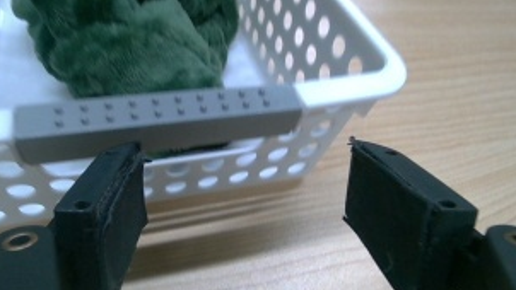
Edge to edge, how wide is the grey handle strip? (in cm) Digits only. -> 1.6
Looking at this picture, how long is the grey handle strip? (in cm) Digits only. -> 7.9
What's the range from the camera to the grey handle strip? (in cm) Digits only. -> 10.2
